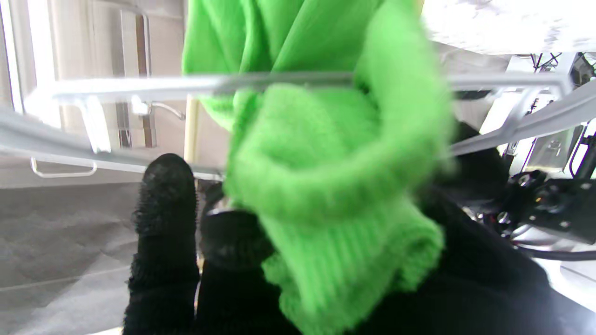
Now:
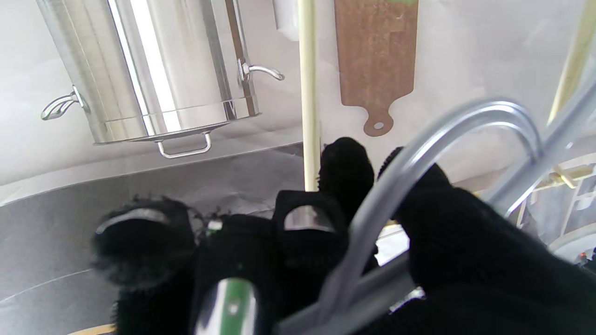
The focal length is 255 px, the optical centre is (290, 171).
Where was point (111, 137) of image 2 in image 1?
out of view
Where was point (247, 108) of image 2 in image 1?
[144, 141]
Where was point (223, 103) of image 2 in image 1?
[119, 129]
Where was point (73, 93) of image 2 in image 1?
out of view
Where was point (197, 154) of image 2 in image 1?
[78, 176]
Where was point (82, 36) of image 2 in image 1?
out of view
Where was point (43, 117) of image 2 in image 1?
out of view
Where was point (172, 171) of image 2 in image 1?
[42, 191]
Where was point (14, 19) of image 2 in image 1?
out of view
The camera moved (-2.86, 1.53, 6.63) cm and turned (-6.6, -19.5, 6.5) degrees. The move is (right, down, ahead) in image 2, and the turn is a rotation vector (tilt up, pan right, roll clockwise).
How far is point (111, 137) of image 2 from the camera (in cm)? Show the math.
In image 1: out of view, so can't triangulate
Estimated depth ≈ 42.2 cm
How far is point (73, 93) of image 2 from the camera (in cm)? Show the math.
In image 1: out of view, so can't triangulate
Estimated depth ≈ 39.3 cm
